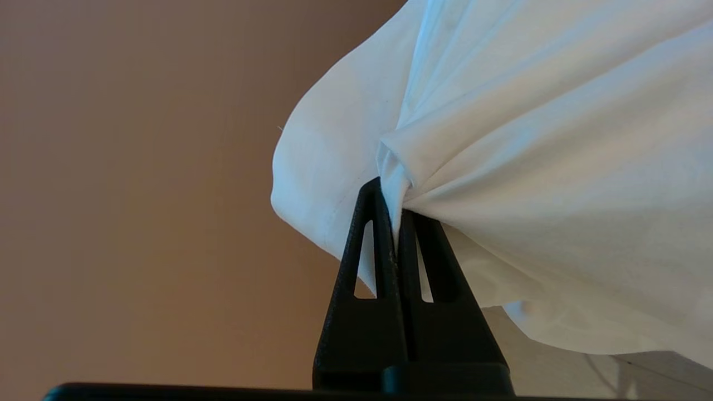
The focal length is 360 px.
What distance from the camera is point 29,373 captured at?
591mm

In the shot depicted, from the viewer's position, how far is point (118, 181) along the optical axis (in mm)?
645

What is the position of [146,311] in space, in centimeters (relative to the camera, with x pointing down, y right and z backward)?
(20.4, -41.3, -69.4)

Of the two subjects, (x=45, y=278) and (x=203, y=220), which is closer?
(x=45, y=278)

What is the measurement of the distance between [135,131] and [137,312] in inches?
13.52

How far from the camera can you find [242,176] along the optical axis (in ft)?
2.604

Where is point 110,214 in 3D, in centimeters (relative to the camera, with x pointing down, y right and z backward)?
(1.5, -44.9, -64.1)

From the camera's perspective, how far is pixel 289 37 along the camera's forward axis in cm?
83.0

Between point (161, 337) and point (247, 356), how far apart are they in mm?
204

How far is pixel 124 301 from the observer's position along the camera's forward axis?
2.200 ft

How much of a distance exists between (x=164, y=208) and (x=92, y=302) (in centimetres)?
20.4

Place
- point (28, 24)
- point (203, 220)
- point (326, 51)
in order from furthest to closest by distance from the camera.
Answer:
point (326, 51), point (203, 220), point (28, 24)

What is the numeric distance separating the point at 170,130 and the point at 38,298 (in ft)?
1.172

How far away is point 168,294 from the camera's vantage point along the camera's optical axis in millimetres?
716

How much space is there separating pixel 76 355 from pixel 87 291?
0.115 m

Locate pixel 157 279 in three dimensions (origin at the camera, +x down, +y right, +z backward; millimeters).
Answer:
(143, -396, -702)

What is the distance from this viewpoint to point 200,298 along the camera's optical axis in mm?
759

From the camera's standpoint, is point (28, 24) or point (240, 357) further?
point (240, 357)

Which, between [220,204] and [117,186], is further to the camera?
[220,204]

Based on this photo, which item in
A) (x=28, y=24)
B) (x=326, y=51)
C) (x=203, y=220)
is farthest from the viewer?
(x=326, y=51)

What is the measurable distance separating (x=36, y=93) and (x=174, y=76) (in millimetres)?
210

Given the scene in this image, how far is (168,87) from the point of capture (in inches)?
26.77

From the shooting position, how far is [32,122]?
0.562 m
